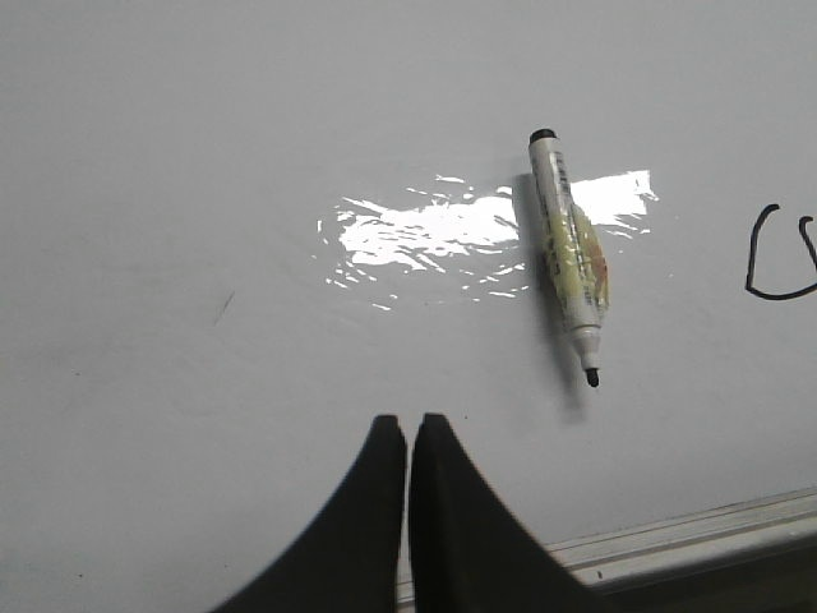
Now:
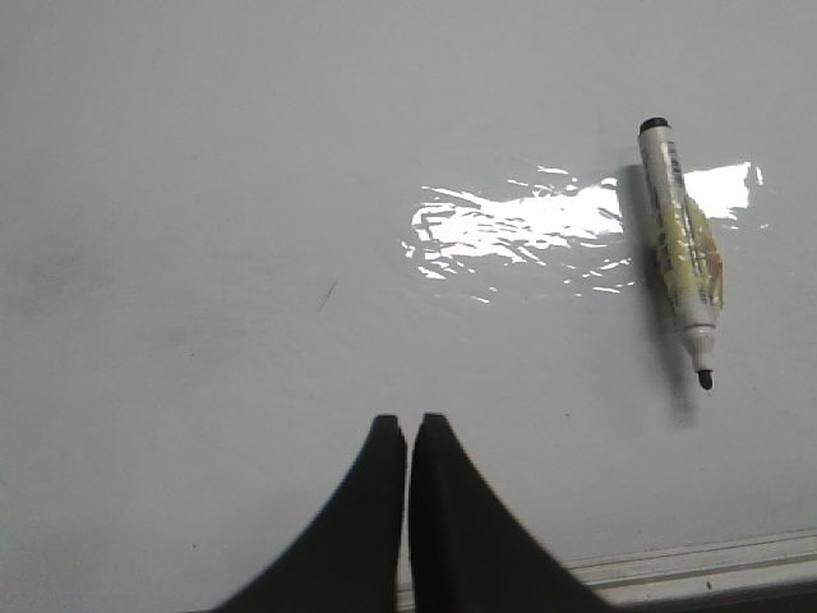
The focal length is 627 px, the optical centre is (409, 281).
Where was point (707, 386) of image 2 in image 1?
[594, 383]
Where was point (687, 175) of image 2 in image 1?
[575, 184]
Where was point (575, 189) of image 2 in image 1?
[471, 197]
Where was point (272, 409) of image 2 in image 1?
[166, 427]
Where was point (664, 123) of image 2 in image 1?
[551, 134]
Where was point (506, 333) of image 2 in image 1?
[407, 340]
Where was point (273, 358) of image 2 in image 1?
[167, 374]
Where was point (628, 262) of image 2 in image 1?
[522, 267]
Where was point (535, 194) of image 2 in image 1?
[434, 203]
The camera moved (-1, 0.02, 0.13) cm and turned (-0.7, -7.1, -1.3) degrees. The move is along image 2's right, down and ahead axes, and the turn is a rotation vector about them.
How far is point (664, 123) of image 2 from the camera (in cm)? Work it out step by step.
In image 1: (551, 134)
Lens distortion: small
With the camera's turn undone = (551, 134) rotated by (0.7, 7.1, 1.3) degrees = (640, 125)
Parallax in x = 640 − 664 = -24 px
Pixels from centre = 640 − 409 = 231 px
Depth = (focal length × move right − pixels from centre × move ahead) ÷ parallax = (627 × (-1) − 231 × 0.13) ÷ (-24) = (-627 − 30.03) ÷ (-24) = -657.03 ÷ (-24) = 27.4 cm
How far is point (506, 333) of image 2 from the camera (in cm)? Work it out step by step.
In image 1: (407, 340)
Lens distortion: small
With the camera's turn undone = (407, 340) rotated by (0.7, 7.1, 1.3) degrees = (484, 333)
Parallax in x = 484 − 506 = -22 px
Pixels from centre = 484 − 409 = 75 px
Depth = (focal length × move right − pixels from centre × move ahead) ÷ parallax = (627 × (-1) − 75 × 0.13) ÷ (-22) = (-627 − 9.75) ÷ (-22) = -636.75 ÷ (-22) = 28.9 cm
